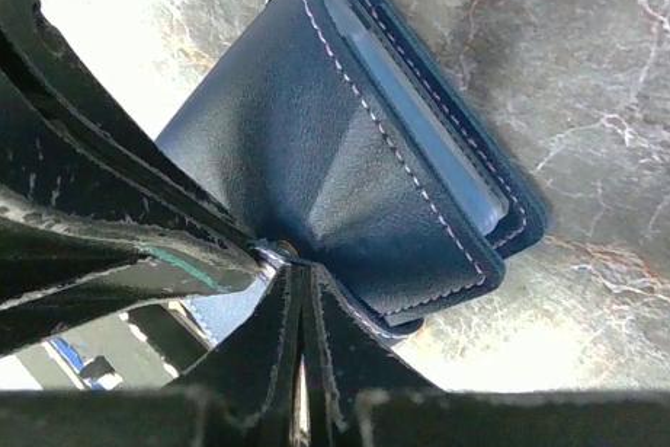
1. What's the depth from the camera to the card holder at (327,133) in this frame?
It's roughly 13.3 centimeters from the lens.
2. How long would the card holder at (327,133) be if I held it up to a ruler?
I make the card holder at (327,133) about 7.7 centimeters.
